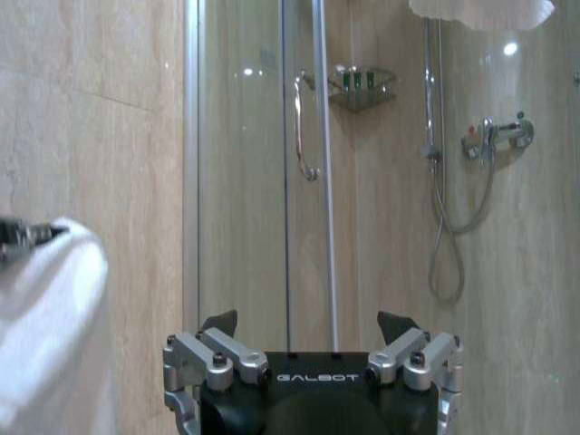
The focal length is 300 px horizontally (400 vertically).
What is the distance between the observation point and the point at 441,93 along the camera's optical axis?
1191 mm

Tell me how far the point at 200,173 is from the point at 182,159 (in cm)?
6.7

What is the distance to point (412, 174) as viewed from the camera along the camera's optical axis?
1.259 metres

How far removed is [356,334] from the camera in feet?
4.536

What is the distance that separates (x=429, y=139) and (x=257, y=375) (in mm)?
1266

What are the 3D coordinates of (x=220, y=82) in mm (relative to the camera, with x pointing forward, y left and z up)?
(789, 193, 268)

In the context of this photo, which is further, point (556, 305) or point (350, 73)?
point (350, 73)

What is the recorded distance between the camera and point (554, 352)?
0.914 meters

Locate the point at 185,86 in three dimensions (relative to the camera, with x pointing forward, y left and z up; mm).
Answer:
(857, 312, 281)

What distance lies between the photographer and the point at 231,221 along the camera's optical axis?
71.9 centimetres

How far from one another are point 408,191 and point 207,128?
86.1 centimetres

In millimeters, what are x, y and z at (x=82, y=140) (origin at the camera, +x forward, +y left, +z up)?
(680, 485, 131)

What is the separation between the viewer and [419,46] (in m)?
1.266

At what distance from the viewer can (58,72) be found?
0.658 metres

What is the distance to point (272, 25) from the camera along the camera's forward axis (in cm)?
64.7

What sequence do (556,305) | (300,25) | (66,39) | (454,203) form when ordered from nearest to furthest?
1. (300,25)
2. (66,39)
3. (556,305)
4. (454,203)

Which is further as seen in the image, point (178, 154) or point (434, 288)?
point (434, 288)

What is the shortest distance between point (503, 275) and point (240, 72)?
991 millimetres

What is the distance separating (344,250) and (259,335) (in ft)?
2.614

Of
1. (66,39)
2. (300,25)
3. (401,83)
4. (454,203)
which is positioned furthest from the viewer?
(401,83)

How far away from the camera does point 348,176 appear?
1434 mm

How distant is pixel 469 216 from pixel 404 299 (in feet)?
1.165
